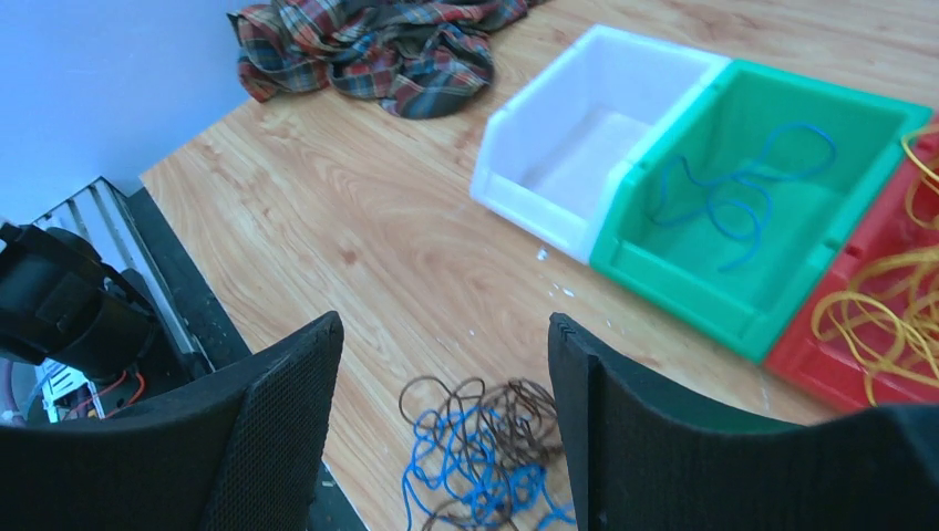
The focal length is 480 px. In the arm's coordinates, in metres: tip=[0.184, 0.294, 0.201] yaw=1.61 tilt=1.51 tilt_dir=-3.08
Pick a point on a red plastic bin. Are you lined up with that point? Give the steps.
Red plastic bin: pixel (816, 364)
Spot straight below the gripper: (522, 468)
Offset right in the picture: about 0.167 m
Offset up in the picture: about 0.036 m
Picture right, in the arm's axes = (cos(yaw), sin(yaw)) = (cos(1.61), sin(1.61)) = (-0.039, 0.999)
Picture up, in the arm's axes = (-sin(yaw), cos(yaw)) = (-0.999, -0.039)
Move = offset right * picture right + offset up * picture up = 0.167 * (-0.039, 0.999) + 0.036 * (-0.999, -0.039) = (-0.042, 0.165) m
Target = tip + move = (0.184, 0.294) + (-0.042, 0.165) = (0.142, 0.459) m
Length of the move = sqrt((-0.042)^2 + 0.165^2) = 0.170 m
Lined up (within 0.02 m)? 0.170 >= 0.02, so no
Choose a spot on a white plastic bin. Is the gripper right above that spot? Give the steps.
White plastic bin: pixel (575, 127)
Spot straight below the gripper: (522, 468)
Offset right in the picture: about 0.071 m
Offset up in the picture: about 0.300 m
Picture right, in the arm's axes = (cos(yaw), sin(yaw)) = (cos(1.61), sin(1.61)) = (-0.039, 0.999)
Picture up, in the arm's axes = (-sin(yaw), cos(yaw)) = (-0.999, -0.039)
Move = offset right * picture right + offset up * picture up = 0.071 * (-0.039, 0.999) + 0.300 * (-0.999, -0.039) = (-0.302, 0.059) m
Target = tip + move = (0.184, 0.294) + (-0.302, 0.059) = (-0.118, 0.353) m
Length of the move = sqrt((-0.302)^2 + 0.059^2) = 0.308 m
Lined up (within 0.02 m)? 0.308 >= 0.02, so no
